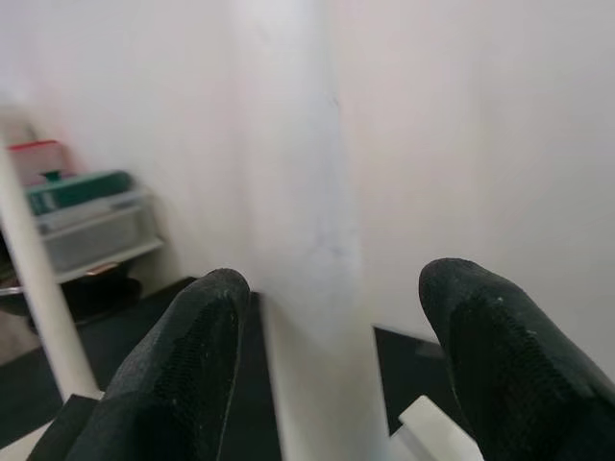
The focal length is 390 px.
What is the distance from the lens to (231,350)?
8.1cm

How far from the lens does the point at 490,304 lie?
72 mm

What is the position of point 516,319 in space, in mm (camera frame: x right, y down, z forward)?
(34, 15, 67)

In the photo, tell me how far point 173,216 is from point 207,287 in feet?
3.037

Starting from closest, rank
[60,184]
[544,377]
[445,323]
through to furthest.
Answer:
[544,377]
[445,323]
[60,184]

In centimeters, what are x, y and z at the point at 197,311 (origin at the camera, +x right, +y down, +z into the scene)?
(-2.2, 1.6, 7.4)

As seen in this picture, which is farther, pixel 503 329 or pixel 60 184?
pixel 60 184

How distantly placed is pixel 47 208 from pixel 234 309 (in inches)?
39.96

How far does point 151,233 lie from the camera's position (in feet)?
3.257

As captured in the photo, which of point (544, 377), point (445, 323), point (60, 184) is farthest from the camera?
point (60, 184)

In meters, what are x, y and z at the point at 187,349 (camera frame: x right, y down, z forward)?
(-0.021, 0.020, 0.065)

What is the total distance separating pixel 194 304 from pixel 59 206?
3.336 feet

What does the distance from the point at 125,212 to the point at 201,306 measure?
38.43 inches

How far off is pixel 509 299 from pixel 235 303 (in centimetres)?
5.5

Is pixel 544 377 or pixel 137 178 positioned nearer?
pixel 544 377

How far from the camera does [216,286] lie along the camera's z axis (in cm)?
8.6

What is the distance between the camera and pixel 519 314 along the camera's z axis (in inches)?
2.67

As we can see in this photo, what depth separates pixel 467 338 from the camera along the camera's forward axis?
76mm

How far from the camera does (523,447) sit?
0.199ft

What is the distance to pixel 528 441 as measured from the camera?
6.0 centimetres

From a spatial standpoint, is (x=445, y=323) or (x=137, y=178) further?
(x=137, y=178)

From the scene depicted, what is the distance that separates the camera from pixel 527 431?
6.0 cm
